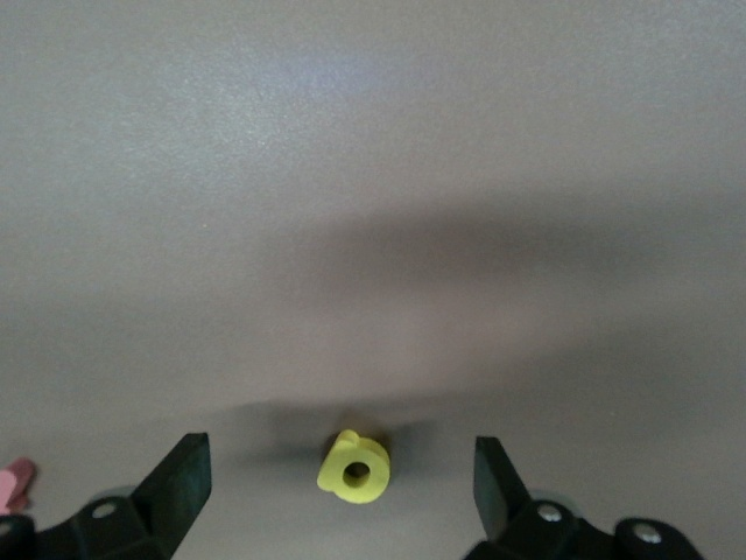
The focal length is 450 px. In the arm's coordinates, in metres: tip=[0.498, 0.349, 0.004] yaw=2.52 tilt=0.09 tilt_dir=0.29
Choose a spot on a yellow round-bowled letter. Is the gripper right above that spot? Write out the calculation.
Yellow round-bowled letter: at (352, 470)
Spot straight below the gripper: (347, 437)
Gap right in the image ≈ 0.001 m
Gap up in the image ≈ -0.018 m
Image right, in the arm's axes = (cos(yaw), sin(yaw)) = (cos(2.52), sin(2.52)) = (-0.813, 0.582)
Image up, in the arm's axes = (-sin(yaw), cos(yaw)) = (-0.582, -0.813)
Move = gap right × image right + gap up × image up = 0.001 × (-0.813, 0.582) + (-0.018) × (-0.582, -0.813) = (0.010, 0.015) m
New position = tip + move = (0.498, 0.349) + (0.010, 0.015) = (0.508, 0.364) m
Length of the move = √(0.010² + 0.015²) = 0.018 m
Lined up (within 0.02 m)? 0.018 < 0.02, so yes
